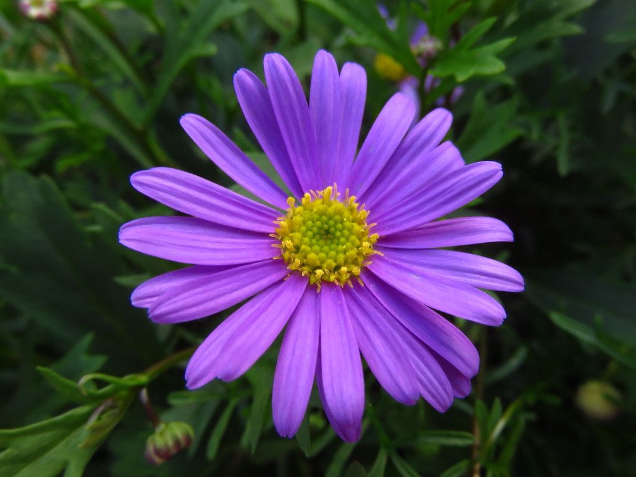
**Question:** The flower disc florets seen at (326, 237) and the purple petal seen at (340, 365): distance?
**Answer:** 17 mm.

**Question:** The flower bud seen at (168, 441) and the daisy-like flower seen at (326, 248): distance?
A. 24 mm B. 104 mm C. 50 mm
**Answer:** A

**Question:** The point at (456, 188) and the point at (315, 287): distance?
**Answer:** 16 mm.

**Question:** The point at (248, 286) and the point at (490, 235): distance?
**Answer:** 22 mm.

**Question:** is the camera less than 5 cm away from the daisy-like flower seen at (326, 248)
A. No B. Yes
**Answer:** A

